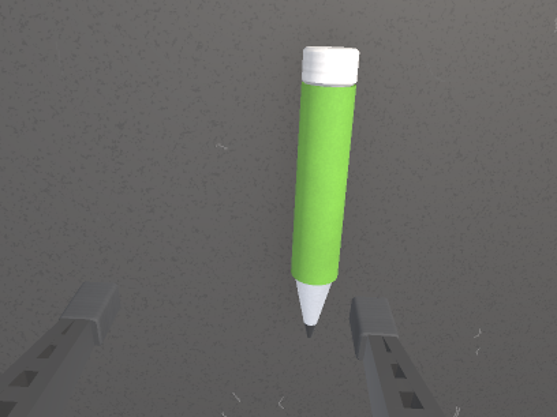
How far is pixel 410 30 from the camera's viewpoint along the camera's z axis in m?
0.151

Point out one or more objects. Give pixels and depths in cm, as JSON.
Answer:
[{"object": "marker", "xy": [321, 172], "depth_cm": 14.7}]

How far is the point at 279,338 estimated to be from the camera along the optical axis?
19.2 cm

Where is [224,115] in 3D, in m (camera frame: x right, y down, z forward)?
(-0.018, -0.032, 0.151)

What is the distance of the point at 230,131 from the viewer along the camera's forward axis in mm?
153

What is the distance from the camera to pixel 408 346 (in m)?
0.207

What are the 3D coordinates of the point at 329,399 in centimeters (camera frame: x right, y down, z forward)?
(2.4, 8.9, 21.1)

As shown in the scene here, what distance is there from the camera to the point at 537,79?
16.7cm

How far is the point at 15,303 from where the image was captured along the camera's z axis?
163 mm

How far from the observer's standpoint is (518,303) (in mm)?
209

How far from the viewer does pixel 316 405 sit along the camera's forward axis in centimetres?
21.1
